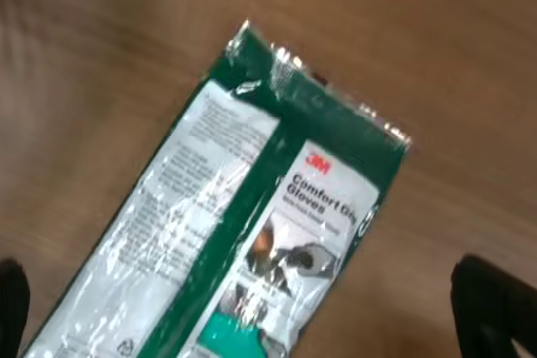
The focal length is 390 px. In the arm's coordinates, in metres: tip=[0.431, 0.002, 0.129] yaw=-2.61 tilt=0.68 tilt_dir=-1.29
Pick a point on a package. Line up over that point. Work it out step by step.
Package: at (214, 265)
Going straight down, the gripper lands at: (200, 245)
Offset right in the image ≈ 0.009 m
Offset up in the image ≈ -0.011 m
Image right, in the arm's axes = (cos(yaw), sin(yaw)) = (cos(-2.61), sin(-2.61)) = (-0.862, -0.507)
Image up, in the arm's axes = (-sin(yaw), cos(yaw)) = (0.507, -0.862)
Move = offset right * image right + offset up * image up = 0.009 * (-0.862, -0.507) + (-0.011) * (0.507, -0.862) = (-0.013, 0.005) m
Goal = tip + move = (0.431, 0.002) + (-0.013, 0.005) = (0.418, 0.007) m
Length of the move = sqrt((-0.013)^2 + 0.005^2) = 0.014 m
Already lined up (within 0.02 m)? 0.014 < 0.02, so yes
